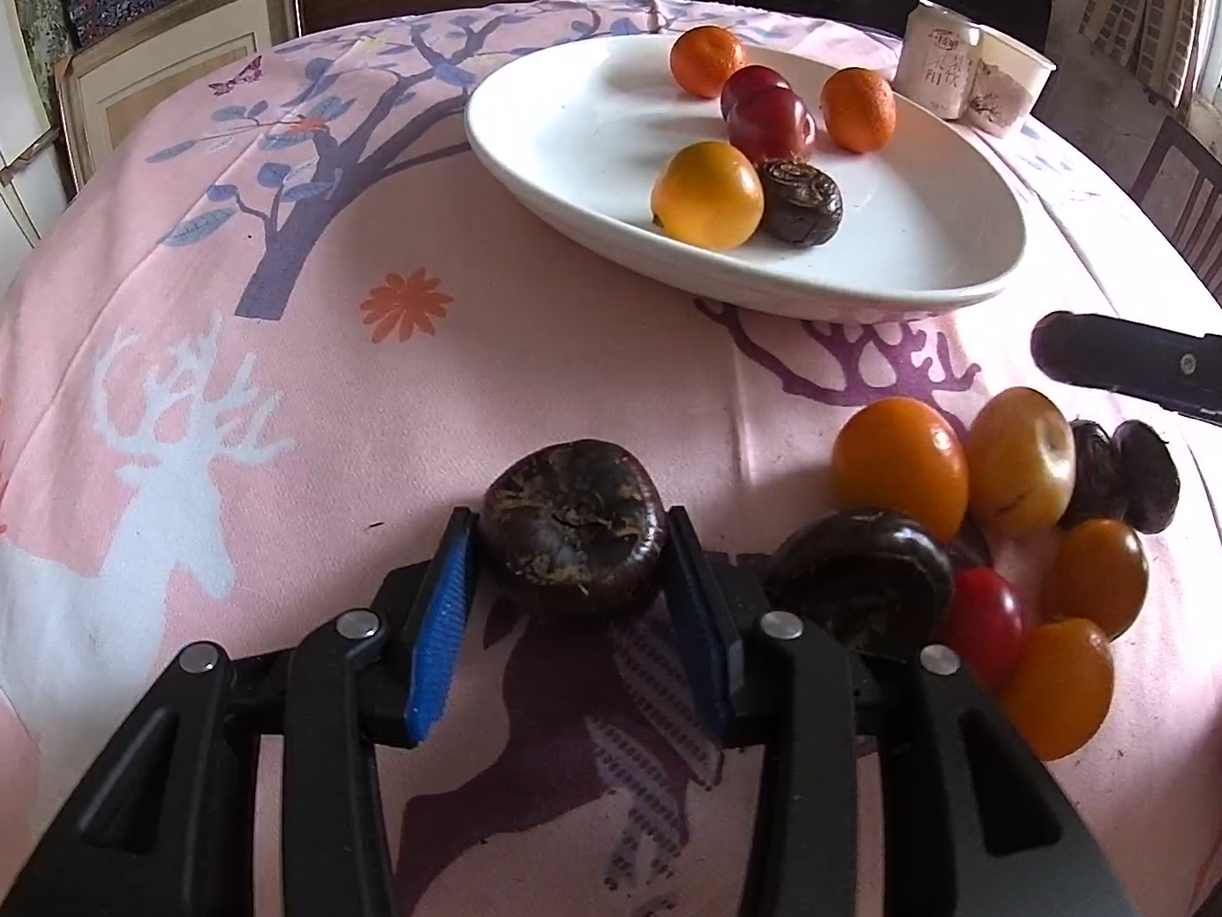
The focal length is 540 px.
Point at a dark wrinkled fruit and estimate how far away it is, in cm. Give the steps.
Position in the image: (572, 526)
Edges: (478, 528), (666, 528)
Size in the image = 666 - 478 = 188 px
Actual size ≈ 3.8 cm
Depth = focal length · actual size / size in the image = 540 · 3.8 / 188 = 10.9 cm
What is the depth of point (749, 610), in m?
0.082
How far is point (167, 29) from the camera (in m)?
0.690
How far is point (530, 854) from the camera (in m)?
0.082
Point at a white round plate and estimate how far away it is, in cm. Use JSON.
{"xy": [582, 124], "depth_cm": 24.7}
